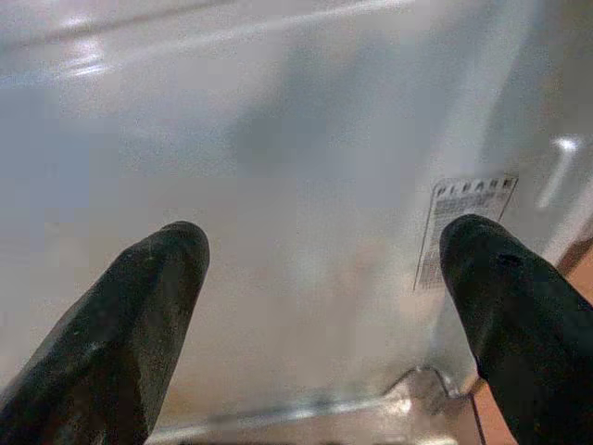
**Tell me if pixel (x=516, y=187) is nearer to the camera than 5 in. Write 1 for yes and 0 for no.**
0

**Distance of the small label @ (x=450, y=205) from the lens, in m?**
0.207 m

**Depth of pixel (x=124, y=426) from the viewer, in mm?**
63 mm

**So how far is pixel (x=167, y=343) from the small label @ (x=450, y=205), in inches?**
6.9 in

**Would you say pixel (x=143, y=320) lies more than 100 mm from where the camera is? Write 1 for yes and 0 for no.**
0

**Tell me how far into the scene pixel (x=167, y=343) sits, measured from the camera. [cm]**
7.5 cm

